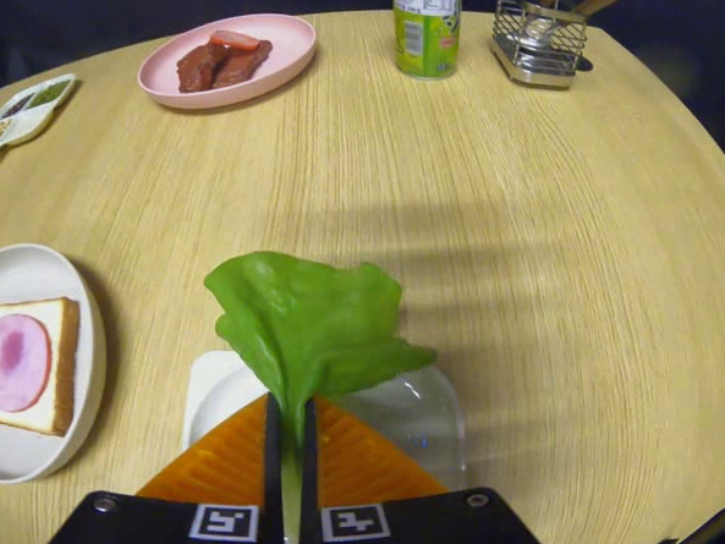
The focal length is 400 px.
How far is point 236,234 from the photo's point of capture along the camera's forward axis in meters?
0.259

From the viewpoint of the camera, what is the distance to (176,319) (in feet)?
0.744

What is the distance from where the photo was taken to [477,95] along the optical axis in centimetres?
32.1

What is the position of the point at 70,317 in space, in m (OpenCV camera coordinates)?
(-0.180, 0.038, 0.203)

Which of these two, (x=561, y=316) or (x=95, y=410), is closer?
(x=95, y=410)

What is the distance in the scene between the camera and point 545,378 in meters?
0.201

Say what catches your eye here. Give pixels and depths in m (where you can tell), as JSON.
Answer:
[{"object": "clear tray", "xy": [417, 413]}, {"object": "small white dish", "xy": [26, 111], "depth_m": 0.362}, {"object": "green lettuce leaf", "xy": [313, 325], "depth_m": 0.161}]

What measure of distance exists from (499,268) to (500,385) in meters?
0.081

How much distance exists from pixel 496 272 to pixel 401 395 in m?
0.102

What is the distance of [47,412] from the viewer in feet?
0.537

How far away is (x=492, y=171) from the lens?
0.277m

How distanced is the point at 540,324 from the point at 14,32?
1121mm

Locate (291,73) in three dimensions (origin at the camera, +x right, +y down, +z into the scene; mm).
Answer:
(-61, -213, 330)

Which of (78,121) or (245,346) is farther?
(78,121)

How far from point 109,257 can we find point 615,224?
372mm

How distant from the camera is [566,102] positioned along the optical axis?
0.314 meters

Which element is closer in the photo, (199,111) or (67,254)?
(67,254)

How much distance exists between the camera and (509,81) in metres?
0.330
